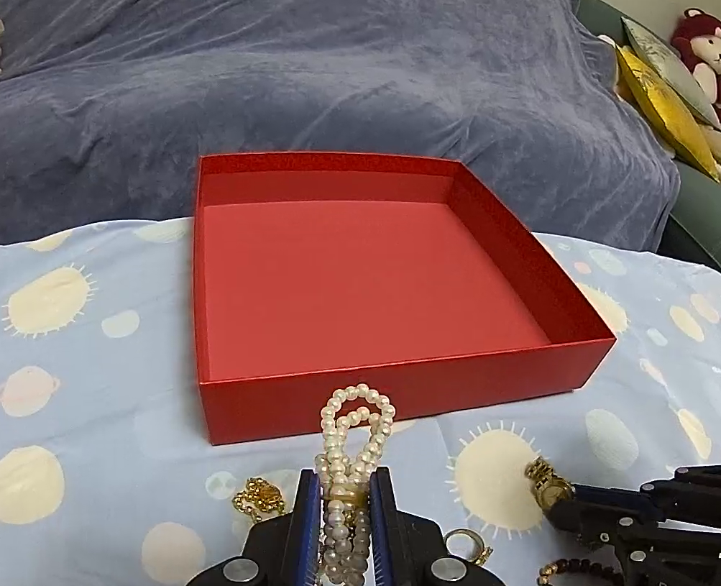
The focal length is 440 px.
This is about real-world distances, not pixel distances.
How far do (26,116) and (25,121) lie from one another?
12 mm

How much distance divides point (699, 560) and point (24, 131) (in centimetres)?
92.8

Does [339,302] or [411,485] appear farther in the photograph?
[339,302]

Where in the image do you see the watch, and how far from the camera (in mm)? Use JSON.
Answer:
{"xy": [544, 476], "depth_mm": 215}

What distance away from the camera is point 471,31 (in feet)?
3.570

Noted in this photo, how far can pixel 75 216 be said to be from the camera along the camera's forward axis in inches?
26.07

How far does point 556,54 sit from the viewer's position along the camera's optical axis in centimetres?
115.0

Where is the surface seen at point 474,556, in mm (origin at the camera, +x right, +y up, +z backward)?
(55, -120, -177)

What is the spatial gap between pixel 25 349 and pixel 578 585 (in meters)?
0.342

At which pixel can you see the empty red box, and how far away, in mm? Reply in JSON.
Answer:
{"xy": [274, 405], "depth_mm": 191}

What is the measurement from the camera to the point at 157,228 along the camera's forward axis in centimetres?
32.6

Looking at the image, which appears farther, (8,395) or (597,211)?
(597,211)

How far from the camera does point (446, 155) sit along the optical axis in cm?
81.1

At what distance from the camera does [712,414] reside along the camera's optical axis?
29.1 cm

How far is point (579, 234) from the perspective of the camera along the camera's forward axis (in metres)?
0.947

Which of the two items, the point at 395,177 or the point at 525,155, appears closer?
the point at 395,177

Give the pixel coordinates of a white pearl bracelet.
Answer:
(351, 460)

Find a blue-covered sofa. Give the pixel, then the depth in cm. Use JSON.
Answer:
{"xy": [274, 56], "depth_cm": 84.8}

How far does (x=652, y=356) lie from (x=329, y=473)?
344 mm

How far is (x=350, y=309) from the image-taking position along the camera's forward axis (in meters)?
0.294

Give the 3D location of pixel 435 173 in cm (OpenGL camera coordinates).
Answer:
(7.1, 11.5, -41.2)
